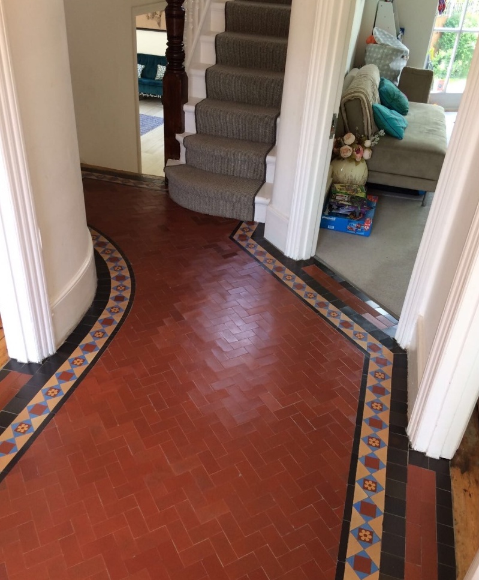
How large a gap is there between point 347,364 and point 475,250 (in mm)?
1213

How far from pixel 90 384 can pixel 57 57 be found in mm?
1699

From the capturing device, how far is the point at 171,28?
461 cm

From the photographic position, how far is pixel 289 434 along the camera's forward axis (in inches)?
106

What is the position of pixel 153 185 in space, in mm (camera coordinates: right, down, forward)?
(-832, -1011, 5172)

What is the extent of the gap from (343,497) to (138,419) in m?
1.06

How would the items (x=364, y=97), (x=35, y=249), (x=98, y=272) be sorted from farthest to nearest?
(x=364, y=97), (x=98, y=272), (x=35, y=249)

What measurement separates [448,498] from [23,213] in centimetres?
239

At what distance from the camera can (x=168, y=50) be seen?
189 inches

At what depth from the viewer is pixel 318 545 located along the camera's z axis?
86.7 inches

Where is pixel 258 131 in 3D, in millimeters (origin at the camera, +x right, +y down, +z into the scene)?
(173, -1429, 4844)

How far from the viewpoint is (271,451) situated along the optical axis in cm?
259

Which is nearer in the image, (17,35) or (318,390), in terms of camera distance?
(17,35)

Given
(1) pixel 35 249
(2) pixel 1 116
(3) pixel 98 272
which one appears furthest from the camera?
(3) pixel 98 272

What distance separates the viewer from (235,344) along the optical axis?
3.25m

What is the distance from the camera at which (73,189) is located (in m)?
3.13

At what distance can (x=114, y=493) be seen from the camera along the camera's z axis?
7.66ft

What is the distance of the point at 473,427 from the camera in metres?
2.87

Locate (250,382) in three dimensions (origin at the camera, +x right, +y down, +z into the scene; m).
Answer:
(0.06, 0.51, 2.98)

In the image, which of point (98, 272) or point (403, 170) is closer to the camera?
point (98, 272)

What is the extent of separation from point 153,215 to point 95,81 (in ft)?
6.85

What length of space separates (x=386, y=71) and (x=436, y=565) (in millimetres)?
6778
